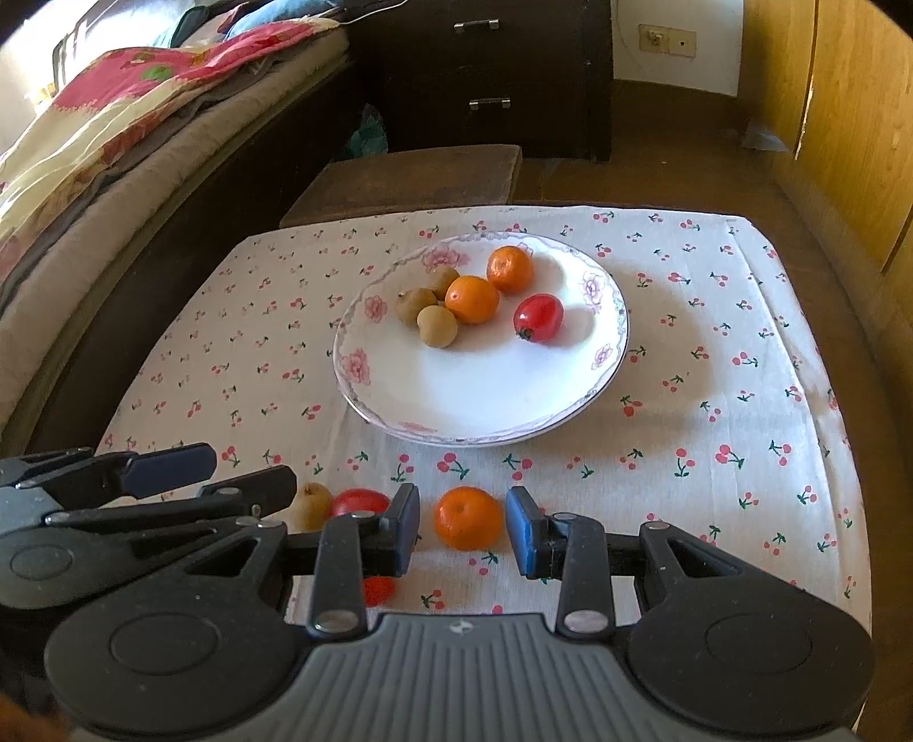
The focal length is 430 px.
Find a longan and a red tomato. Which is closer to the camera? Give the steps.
Longan: at (312, 504), depth ≈ 21.6 cm
Red tomato: at (538, 317), depth ≈ 25.8 cm
Depths: 21.6 < 25.8
Closer: longan
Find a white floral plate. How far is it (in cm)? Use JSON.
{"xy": [474, 400], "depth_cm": 25.8}
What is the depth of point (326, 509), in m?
0.219
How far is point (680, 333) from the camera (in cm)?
26.3
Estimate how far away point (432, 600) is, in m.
0.200
